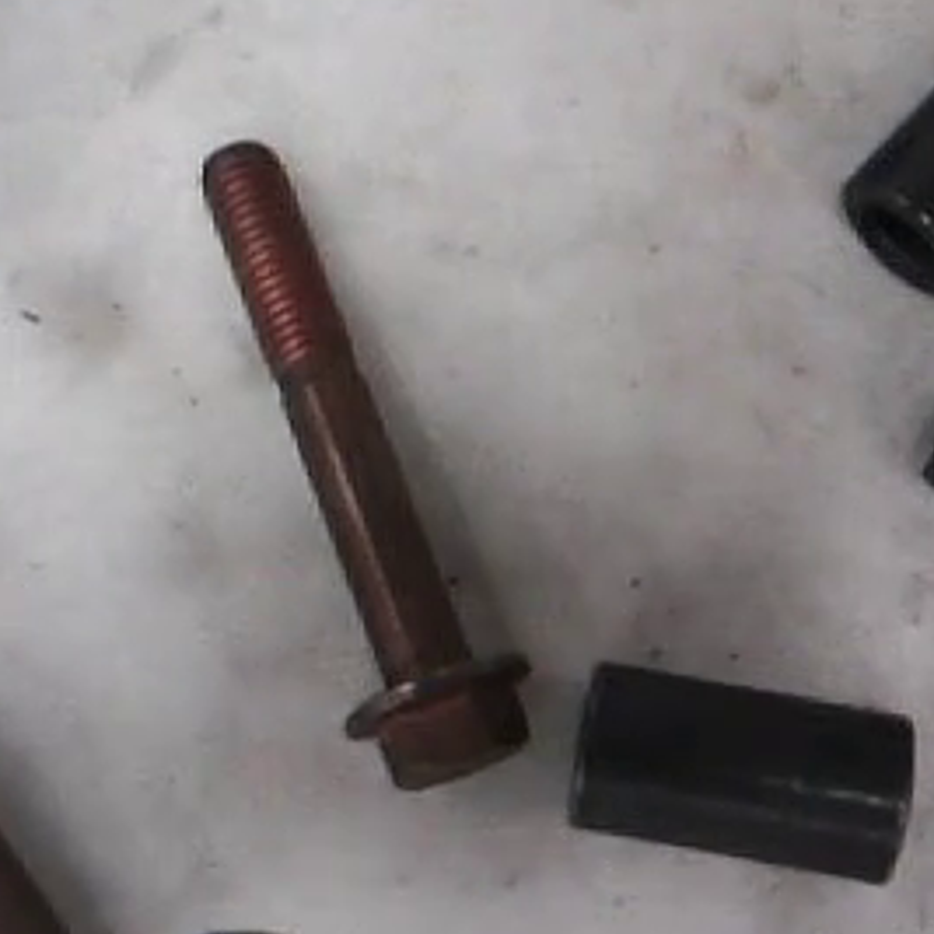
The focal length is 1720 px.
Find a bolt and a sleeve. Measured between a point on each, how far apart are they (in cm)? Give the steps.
Bolt: at (362, 467), depth ~ 18.3 cm
Sleeve: at (743, 771), depth ~ 17.3 cm
Gap across the image ~ 5.0 cm
Depth gap = 18.3 - 17.3 = 1.0 cm
Straight-line distance = sqrt(gap across the image**2 + depth gap**2) = sqrt(5.0**2 + 1.0**2) = 5.1 cm
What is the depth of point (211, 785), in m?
0.188
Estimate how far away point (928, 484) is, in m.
0.187
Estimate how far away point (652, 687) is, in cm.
17.7
